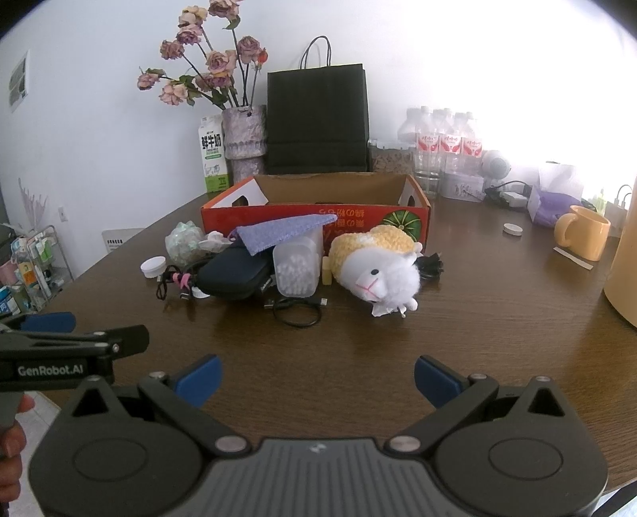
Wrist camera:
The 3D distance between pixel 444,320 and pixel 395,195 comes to 37 cm.
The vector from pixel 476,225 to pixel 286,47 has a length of 70 cm.
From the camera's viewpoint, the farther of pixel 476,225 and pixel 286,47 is pixel 286,47.
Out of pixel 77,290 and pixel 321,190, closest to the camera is pixel 77,290.
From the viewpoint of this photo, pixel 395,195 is 57 cm away.
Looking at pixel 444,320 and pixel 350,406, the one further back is pixel 444,320.
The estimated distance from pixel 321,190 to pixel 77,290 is 51 cm.
